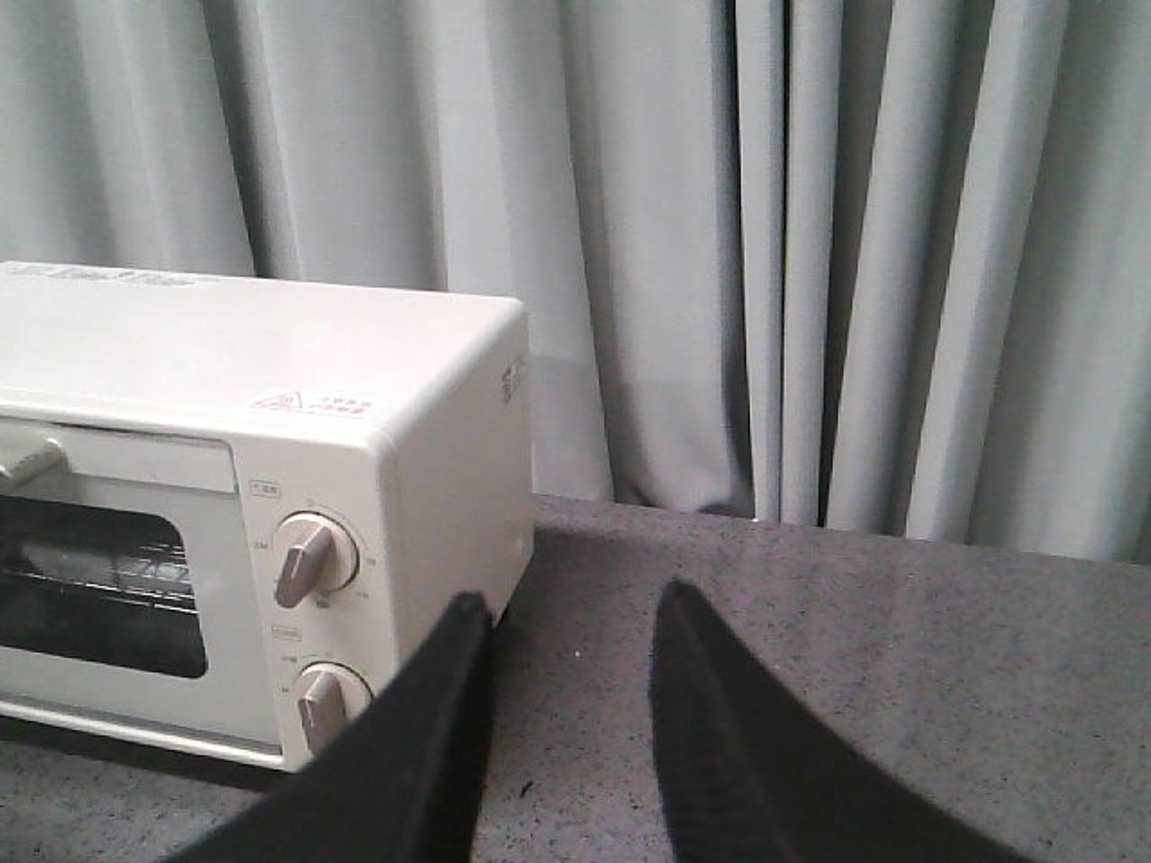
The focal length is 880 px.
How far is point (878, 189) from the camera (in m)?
0.605
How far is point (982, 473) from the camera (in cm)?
68.2
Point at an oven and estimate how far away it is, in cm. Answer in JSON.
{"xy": [272, 468], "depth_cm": 35.3}
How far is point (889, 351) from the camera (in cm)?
62.9
